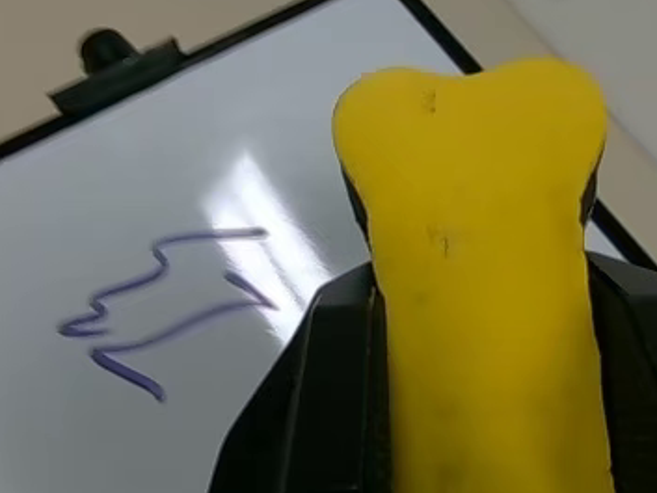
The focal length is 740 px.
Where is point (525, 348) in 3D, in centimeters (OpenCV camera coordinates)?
(2.2, 1.1, 7.9)

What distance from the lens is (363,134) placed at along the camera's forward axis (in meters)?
0.09

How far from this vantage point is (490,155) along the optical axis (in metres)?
0.09

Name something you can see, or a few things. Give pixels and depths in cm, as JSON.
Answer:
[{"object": "yellow eraser", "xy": [481, 354], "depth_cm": 8.0}]

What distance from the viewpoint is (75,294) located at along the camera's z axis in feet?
0.55

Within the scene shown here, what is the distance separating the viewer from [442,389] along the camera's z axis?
0.260ft

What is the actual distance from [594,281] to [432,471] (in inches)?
1.16

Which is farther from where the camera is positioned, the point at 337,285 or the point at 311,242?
the point at 311,242

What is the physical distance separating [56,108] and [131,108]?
1.7 cm

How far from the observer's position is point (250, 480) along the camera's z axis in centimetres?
6.4

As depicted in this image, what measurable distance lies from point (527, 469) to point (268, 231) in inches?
4.14

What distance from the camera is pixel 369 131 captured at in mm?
94

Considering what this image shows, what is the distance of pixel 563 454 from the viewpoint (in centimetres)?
7.6

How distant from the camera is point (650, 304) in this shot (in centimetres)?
7.5

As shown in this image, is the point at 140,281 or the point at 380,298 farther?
the point at 140,281

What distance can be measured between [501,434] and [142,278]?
0.11 m

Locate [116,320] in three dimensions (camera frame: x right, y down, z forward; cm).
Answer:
(-4.5, 1.6, 16.4)
